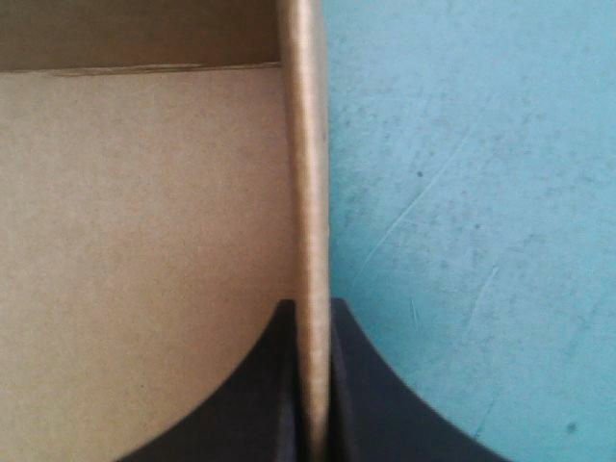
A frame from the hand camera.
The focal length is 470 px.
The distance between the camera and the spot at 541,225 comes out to 191 millimeters.
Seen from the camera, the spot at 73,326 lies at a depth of 193 millimeters.
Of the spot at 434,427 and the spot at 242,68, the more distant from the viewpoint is the spot at 242,68.
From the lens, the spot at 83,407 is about 194 millimeters away.
